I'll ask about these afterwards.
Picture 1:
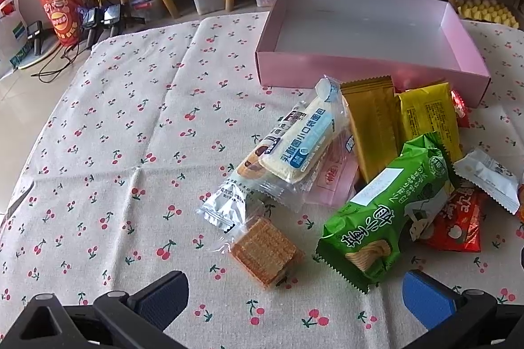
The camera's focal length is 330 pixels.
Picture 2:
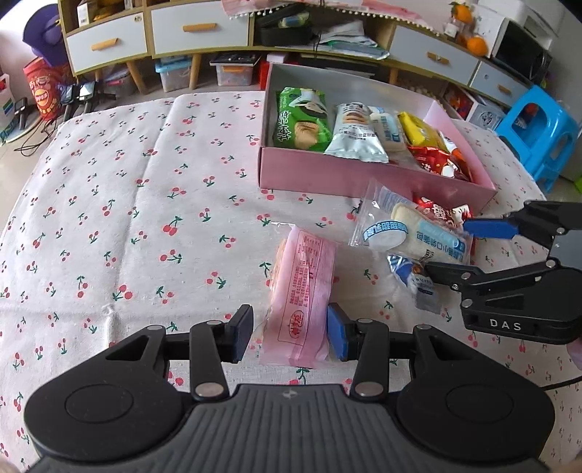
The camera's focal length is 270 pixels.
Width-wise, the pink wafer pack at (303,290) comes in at 3.1 centimeters.
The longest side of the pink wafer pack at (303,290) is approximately 7.8 centimeters.
